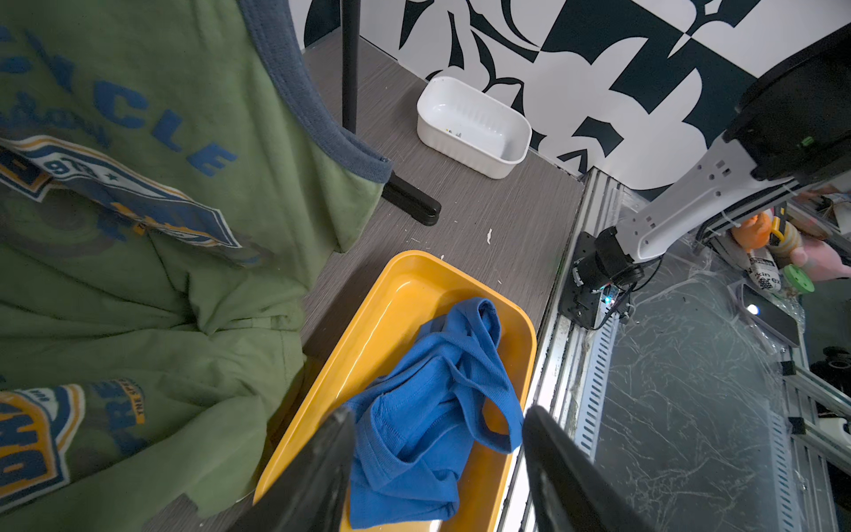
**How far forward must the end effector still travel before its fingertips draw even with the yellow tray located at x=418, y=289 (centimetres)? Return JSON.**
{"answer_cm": 35.7}

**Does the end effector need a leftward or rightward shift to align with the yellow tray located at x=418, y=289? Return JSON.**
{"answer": "left"}

